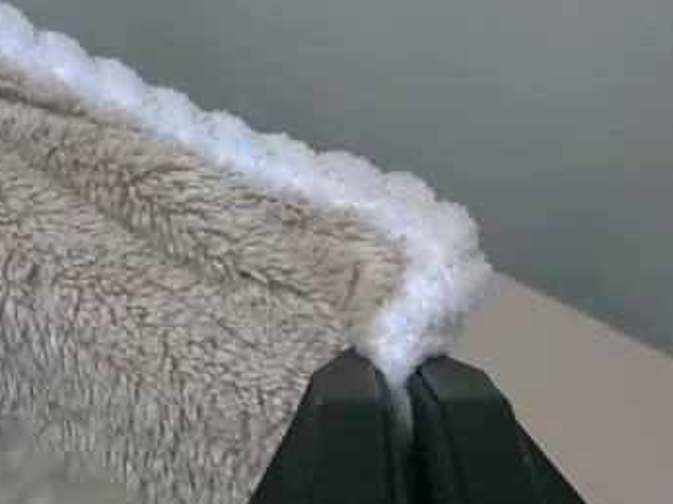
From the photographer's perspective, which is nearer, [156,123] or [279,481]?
[279,481]

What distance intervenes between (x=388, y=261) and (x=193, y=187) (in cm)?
3.1

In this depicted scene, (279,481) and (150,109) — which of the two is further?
(150,109)

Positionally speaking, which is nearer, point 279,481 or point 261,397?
point 279,481

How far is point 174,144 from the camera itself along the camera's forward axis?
0.113 meters

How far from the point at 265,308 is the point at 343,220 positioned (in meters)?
0.016

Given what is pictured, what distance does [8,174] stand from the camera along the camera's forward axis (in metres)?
0.114

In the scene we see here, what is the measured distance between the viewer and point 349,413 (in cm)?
7.6

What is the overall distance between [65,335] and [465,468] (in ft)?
0.201

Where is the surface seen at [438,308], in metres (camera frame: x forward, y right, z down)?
(0.097, 0.013, 0.007)

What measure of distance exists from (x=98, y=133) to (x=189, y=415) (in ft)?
0.144

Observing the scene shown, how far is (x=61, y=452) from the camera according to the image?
112mm

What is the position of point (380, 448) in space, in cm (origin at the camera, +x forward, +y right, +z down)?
(7.2, 0.4, 1.9)

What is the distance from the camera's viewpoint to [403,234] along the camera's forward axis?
100 mm

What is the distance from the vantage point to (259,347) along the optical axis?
0.104m

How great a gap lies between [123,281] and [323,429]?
0.155 feet

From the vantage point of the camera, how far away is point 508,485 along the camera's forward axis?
69 millimetres

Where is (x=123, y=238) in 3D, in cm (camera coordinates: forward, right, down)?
(11.3, -3.2, -0.2)

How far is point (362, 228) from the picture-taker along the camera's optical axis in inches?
4.04

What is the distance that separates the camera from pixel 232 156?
112mm
